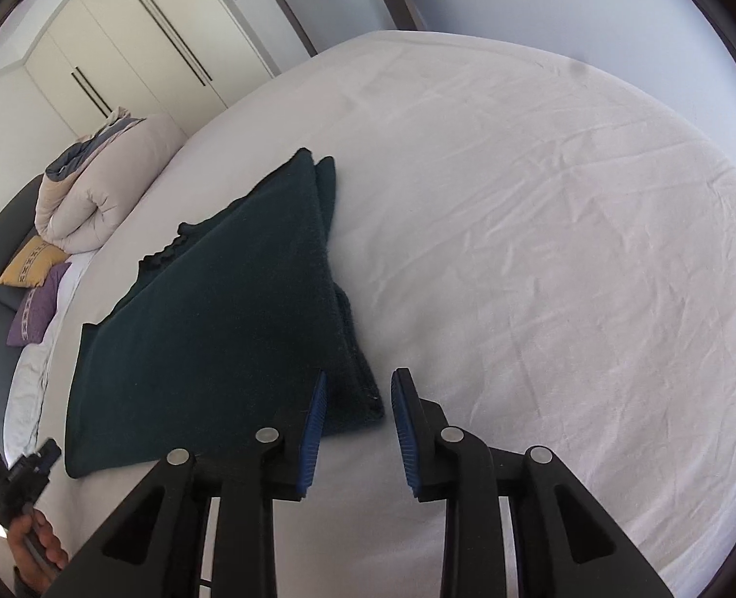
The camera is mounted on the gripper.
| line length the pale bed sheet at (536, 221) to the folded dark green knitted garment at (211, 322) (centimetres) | 22 |
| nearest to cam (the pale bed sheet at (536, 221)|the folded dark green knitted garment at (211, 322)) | pale bed sheet |
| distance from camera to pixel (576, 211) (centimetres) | 14 |
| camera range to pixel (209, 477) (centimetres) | 6 |
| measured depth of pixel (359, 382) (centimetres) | 14 |
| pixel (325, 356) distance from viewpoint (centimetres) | 15 |
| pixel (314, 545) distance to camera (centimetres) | 11 |
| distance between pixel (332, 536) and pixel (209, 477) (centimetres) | 10 |
